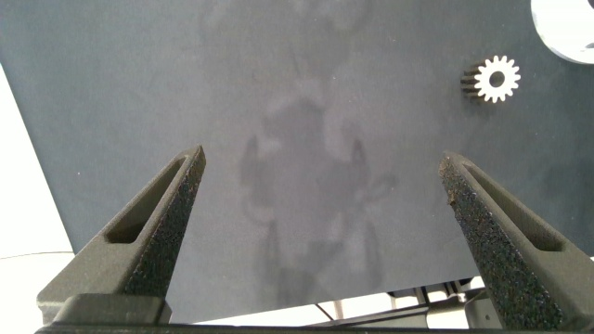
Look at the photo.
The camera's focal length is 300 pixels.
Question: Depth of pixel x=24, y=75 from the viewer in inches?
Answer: The depth is 11.8 in.

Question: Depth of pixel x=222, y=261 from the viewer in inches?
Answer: The depth is 13.7 in.

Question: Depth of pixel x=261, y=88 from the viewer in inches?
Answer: The depth is 12.0 in.

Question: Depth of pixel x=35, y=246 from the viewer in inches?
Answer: The depth is 13.3 in.

